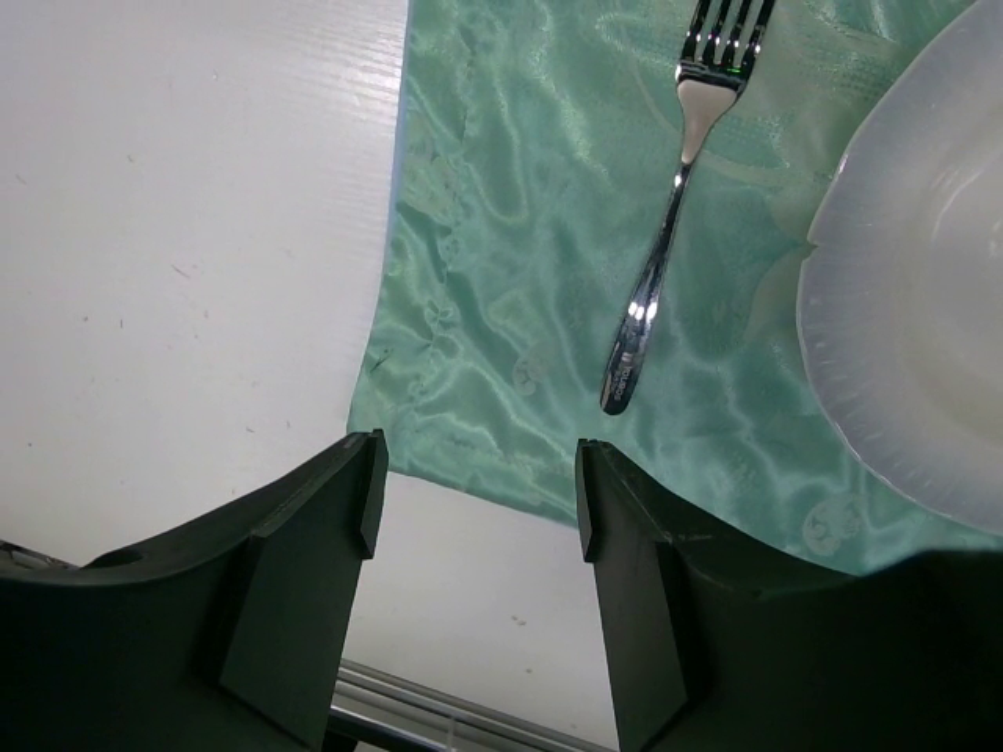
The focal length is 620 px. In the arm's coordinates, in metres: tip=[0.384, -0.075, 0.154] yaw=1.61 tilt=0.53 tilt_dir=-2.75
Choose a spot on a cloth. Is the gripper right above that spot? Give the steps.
Cloth: at (541, 137)
Where the gripper would land: (551, 308)
Gap right in the image ≈ -0.006 m
Gap up in the image ≈ 0.070 m
Image right, in the arm's axes = (cos(yaw), sin(yaw)) = (cos(1.61), sin(1.61)) = (-0.039, 0.999)
Image up, in the arm's axes = (-sin(yaw), cos(yaw)) = (-0.999, -0.039)
Move = gap right × image right + gap up × image up = -0.006 × (-0.039, 0.999) + 0.070 × (-0.999, -0.039) = (-0.070, -0.009) m
New position = tip + move = (0.384, -0.075) + (-0.070, -0.009) = (0.314, -0.084) m
Length of the move = √((-0.070)² + (-0.009)²) = 0.071 m
Lined up (within 0.02 m)? 0.071 ≥ 0.02, so no
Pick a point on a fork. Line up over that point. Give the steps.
Fork: at (715, 58)
Where the gripper would land: (551, 308)
Gap right in the image ≈ 0.057 m
Gap up in the image ≈ 0.097 m
Image right, in the arm's axes = (cos(yaw), sin(yaw)) = (cos(1.61), sin(1.61)) = (-0.039, 0.999)
Image up, in the arm's axes = (-sin(yaw), cos(yaw)) = (-0.999, -0.039)
Move = gap right × image right + gap up × image up = 0.057 × (-0.039, 0.999) + 0.097 × (-0.999, -0.039) = (-0.099, 0.053) m
New position = tip + move = (0.384, -0.075) + (-0.099, 0.053) = (0.285, -0.022) m
Length of the move = √((-0.099)² + 0.053²) = 0.112 m
Lined up before moving (within 0.02 m)? 0.112 ≥ 0.02, so no
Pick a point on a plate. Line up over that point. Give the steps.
Plate: at (900, 293)
Where the gripper would land: (551, 308)
Gap right in the image ≈ 0.132 m
Gap up in the image ≈ 0.017 m
Image right, in the arm's axes = (cos(yaw), sin(yaw)) = (cos(1.61), sin(1.61)) = (-0.039, 0.999)
Image up, in the arm's axes = (-sin(yaw), cos(yaw)) = (-0.999, -0.039)
Move = gap right × image right + gap up × image up = 0.132 × (-0.039, 0.999) + 0.017 × (-0.999, -0.039) = (-0.022, 0.131) m
New position = tip + move = (0.384, -0.075) + (-0.022, 0.131) = (0.362, 0.056) m
Length of the move = √((-0.022)² + 0.131²) = 0.133 m
Lined up before moving (within 0.02 m)? 0.133 ≥ 0.02, so no
